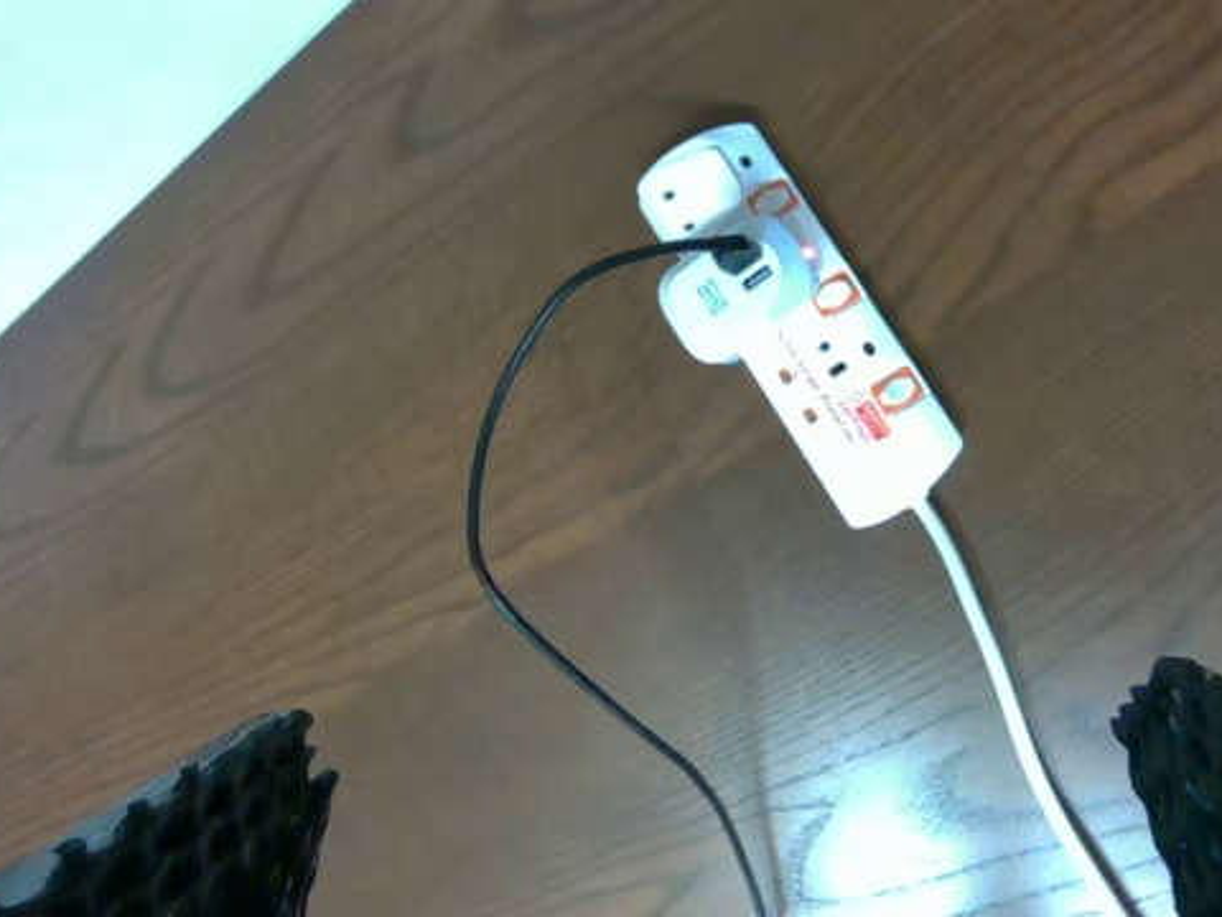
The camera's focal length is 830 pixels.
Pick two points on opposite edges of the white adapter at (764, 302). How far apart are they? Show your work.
True size ≈ 20.7 cm
Edges: (666, 156), (906, 511)
Apparent size = √((906 − 666)² + (511 − 156)²) = 429 px
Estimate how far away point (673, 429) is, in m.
0.44
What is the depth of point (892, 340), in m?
0.39
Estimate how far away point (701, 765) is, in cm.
44.2
